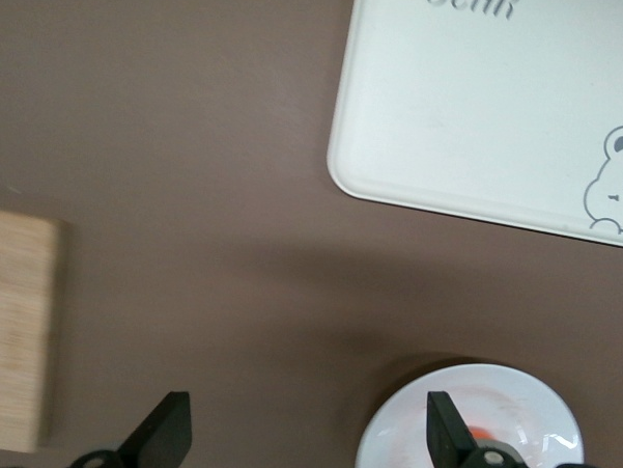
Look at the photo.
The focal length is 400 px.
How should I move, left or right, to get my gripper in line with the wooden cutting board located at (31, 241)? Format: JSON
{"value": "left"}
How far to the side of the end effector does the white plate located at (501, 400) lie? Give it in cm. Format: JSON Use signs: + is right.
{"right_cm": 17.8}
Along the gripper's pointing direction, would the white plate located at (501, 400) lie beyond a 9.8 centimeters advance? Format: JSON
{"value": true}
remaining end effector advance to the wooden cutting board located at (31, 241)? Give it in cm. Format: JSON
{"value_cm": 20.8}
